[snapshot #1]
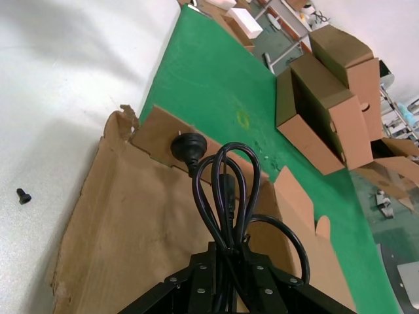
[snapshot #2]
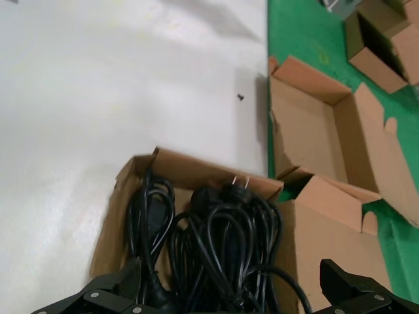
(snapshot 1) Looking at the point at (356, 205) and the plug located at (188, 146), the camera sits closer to the plug located at (188, 146).
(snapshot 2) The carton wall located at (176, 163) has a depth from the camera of 289 mm.
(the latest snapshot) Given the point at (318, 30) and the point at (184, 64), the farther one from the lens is the point at (318, 30).
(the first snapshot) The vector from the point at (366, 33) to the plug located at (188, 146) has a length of 5078 mm.
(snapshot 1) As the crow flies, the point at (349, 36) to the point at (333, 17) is 4519 mm.
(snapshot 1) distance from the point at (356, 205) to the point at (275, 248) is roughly 455 mm
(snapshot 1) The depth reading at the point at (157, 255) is 239 mm.
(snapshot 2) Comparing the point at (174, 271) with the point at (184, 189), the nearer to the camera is the point at (174, 271).
